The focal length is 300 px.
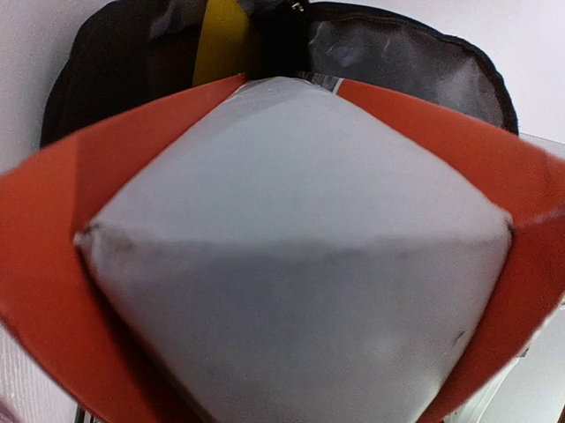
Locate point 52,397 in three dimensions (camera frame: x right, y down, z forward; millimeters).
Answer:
(-138, 119, 124)

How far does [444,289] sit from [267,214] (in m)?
0.038

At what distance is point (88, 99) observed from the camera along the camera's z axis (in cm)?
9.3

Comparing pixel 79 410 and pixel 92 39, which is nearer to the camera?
pixel 92 39

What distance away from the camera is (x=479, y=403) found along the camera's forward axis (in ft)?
1.111

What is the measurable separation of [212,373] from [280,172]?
44mm

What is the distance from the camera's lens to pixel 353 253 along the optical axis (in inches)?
2.03

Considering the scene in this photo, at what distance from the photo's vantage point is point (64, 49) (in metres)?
0.121

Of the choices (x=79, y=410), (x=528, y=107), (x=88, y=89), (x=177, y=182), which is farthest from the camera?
(x=528, y=107)

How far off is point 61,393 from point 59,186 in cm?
17.7

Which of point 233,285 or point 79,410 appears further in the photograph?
point 79,410

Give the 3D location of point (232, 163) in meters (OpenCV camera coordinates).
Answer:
(-0.009, -0.010, 0.066)

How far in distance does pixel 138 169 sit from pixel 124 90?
44 mm

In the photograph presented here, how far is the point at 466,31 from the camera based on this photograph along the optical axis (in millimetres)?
366

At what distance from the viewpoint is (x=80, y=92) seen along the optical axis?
0.304 ft

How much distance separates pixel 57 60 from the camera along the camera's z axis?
0.119 m

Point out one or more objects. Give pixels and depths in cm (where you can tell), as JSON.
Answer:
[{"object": "orange book", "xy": [54, 264], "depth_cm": 4.6}, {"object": "student bag", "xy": [406, 52]}]

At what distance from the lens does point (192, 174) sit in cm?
6.4
